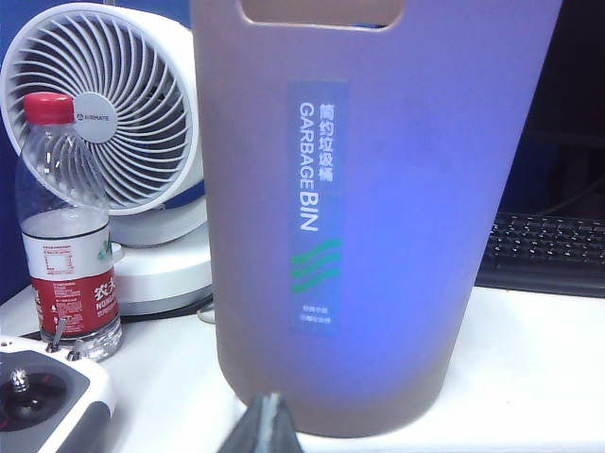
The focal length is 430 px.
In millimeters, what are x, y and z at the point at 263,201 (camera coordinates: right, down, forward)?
(-22, -12, 195)

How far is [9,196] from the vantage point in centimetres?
43.2

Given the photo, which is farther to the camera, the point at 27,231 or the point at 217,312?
the point at 27,231

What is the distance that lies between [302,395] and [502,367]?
164 millimetres

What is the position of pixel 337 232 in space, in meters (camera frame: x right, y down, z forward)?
(0.012, 0.002, 0.193)

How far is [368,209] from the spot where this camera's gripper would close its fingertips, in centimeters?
10.8

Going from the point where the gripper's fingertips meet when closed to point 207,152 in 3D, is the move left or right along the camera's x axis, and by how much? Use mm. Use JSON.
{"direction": "left", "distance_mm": 42}

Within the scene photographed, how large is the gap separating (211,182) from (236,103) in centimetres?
4.8

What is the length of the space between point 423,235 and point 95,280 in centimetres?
25.7

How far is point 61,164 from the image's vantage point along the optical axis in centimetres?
31.3

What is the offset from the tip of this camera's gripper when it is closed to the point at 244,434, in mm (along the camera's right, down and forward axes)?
(-3, 0, -15)

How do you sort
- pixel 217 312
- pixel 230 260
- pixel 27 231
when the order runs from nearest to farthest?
pixel 230 260 < pixel 217 312 < pixel 27 231

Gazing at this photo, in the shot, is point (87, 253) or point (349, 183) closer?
point (349, 183)

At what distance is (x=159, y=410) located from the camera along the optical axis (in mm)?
304

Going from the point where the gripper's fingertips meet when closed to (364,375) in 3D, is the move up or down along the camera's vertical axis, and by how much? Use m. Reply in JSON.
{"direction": "down", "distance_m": 0.041}

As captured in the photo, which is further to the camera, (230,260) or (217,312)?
(217,312)

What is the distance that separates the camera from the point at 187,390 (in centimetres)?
32.3

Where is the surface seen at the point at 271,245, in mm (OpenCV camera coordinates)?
(-18, 9, 204)

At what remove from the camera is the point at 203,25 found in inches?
7.26

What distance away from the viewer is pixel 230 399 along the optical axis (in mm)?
312

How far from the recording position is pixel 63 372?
29.1 centimetres

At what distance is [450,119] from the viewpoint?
0.568 ft

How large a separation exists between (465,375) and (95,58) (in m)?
0.406

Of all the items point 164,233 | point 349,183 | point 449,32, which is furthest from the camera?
point 164,233

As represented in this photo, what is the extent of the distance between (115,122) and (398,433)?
1.156ft

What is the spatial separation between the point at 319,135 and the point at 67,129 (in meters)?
0.232

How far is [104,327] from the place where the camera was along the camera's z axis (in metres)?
0.345
